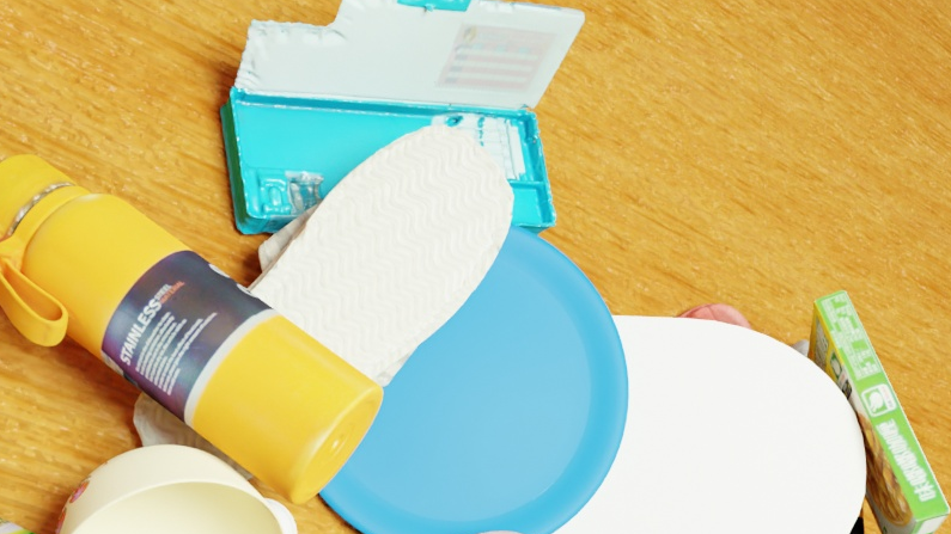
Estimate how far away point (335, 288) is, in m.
0.63
